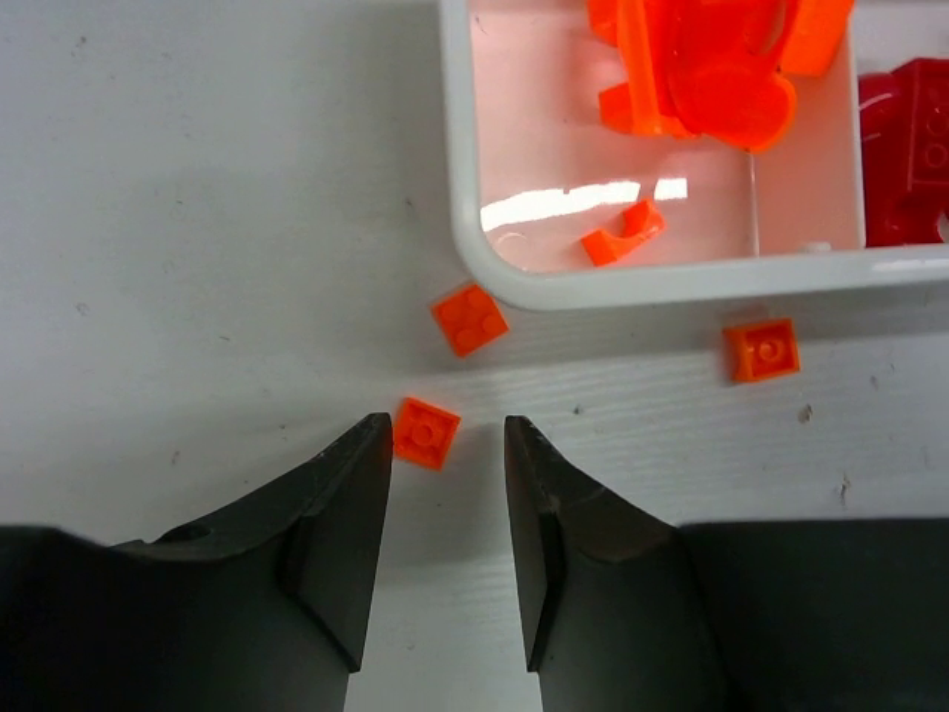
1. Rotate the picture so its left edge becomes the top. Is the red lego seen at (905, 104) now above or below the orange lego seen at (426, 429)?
below
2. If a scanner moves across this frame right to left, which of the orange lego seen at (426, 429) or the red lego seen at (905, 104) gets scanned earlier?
the red lego
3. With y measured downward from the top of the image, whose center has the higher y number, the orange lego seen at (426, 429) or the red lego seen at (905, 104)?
the orange lego
